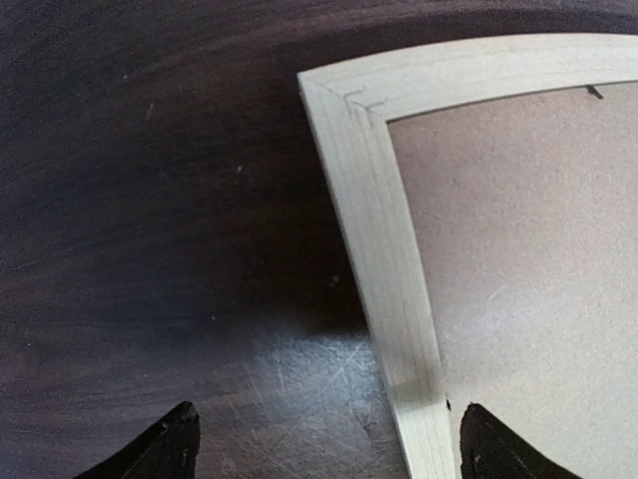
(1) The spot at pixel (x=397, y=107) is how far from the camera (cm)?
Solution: Approx. 8.3 cm.
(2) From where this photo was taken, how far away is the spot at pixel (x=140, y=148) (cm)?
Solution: Approx. 10.8 cm.
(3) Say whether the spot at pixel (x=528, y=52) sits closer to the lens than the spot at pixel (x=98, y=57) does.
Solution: Yep.
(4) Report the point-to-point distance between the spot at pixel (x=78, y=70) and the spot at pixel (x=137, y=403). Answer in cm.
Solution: Approx. 14.3 cm.
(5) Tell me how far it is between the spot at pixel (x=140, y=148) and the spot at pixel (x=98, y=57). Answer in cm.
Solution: Approx. 4.4 cm.
